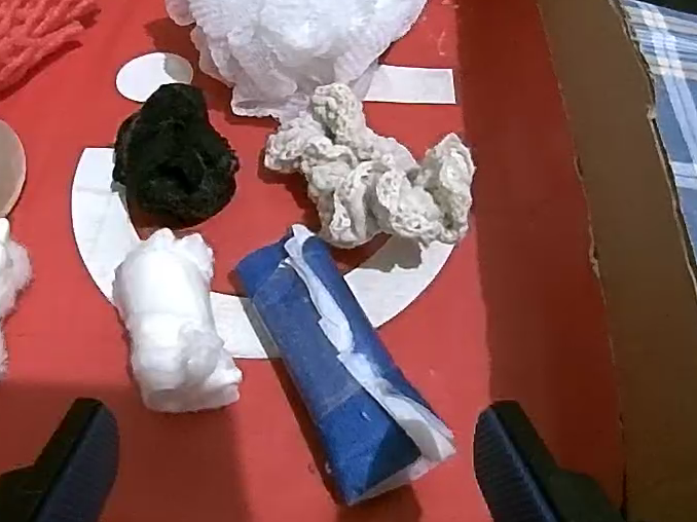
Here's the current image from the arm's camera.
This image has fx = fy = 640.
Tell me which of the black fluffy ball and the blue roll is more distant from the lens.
black fluffy ball
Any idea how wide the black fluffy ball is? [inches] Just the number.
1.3
